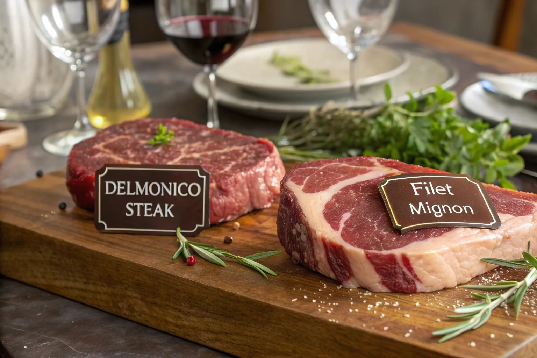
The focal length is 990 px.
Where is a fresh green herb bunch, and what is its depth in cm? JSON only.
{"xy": [407, 138], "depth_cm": 79.1}
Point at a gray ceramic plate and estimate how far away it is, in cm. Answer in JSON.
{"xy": [370, 95], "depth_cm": 96.6}
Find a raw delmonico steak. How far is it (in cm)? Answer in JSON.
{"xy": [370, 240], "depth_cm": 62.0}
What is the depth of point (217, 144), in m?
0.75
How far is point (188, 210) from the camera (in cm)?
69.2
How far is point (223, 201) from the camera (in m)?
0.70
